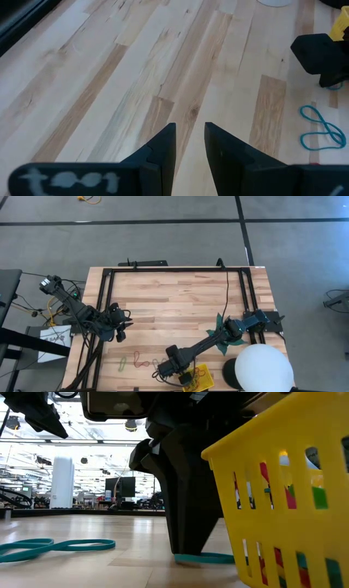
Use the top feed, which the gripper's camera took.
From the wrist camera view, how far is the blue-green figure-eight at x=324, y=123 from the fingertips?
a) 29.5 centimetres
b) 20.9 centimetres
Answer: a
